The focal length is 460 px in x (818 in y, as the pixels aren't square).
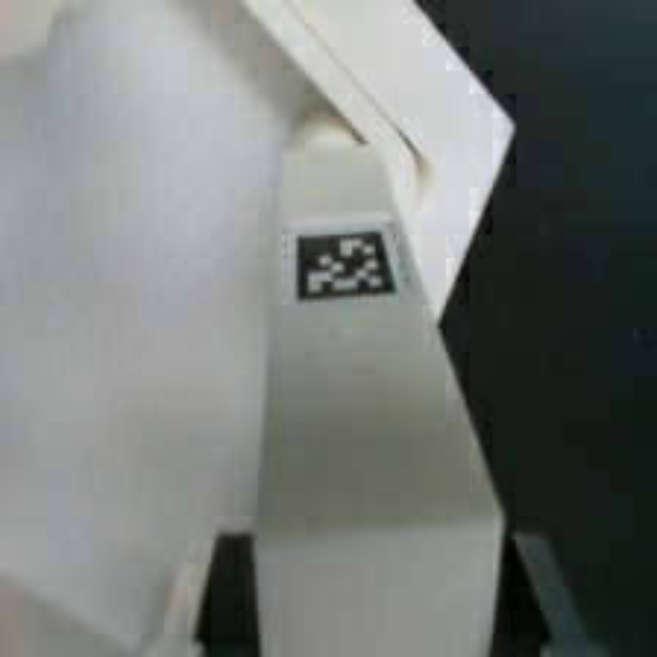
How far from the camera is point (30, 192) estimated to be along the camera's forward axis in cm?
17.1

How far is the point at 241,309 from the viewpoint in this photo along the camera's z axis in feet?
0.616

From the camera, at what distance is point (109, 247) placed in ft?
0.585

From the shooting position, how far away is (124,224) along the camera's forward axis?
0.580 ft

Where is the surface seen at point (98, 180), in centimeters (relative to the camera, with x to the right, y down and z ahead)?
(-8.7, -3.0, 17.3)

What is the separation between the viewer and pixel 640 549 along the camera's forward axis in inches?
9.24

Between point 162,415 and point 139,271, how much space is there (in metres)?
0.036

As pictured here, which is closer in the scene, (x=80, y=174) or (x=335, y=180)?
(x=335, y=180)

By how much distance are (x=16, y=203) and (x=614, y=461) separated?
264 millimetres

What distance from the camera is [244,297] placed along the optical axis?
0.613 ft

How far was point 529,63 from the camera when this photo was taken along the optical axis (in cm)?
17.9

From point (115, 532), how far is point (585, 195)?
8.50 inches

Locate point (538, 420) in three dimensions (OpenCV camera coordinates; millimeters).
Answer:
(94, 25, 213)

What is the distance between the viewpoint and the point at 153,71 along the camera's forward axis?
166mm

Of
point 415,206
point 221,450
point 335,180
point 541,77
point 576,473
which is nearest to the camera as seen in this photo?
point 335,180

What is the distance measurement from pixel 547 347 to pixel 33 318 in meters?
0.213

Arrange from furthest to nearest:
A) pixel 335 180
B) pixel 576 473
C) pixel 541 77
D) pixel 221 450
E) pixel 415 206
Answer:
pixel 576 473 > pixel 221 450 > pixel 541 77 > pixel 415 206 > pixel 335 180

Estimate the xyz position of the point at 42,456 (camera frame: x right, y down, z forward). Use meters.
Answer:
(-0.121, 0.031, 0.194)

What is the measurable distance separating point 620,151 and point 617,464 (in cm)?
8.7

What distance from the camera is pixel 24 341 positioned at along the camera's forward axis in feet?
0.601

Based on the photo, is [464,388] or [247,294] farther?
[464,388]

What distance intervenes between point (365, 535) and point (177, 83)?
136mm
